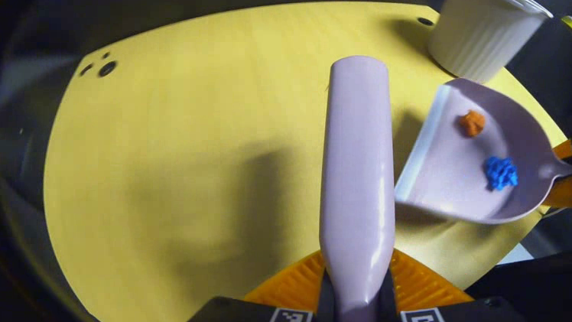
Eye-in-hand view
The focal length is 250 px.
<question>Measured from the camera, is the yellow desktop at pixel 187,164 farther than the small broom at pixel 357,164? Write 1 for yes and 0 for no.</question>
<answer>1</answer>
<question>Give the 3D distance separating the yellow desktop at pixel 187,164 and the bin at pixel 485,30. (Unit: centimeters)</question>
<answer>50.0 cm</answer>
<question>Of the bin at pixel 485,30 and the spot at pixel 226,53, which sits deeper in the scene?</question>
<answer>the spot at pixel 226,53</answer>
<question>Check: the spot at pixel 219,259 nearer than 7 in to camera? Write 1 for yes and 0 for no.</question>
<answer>0</answer>
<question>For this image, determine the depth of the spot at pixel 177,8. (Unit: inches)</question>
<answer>15.6 in</answer>
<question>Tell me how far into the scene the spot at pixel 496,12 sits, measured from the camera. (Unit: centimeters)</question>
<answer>19.2 cm</answer>
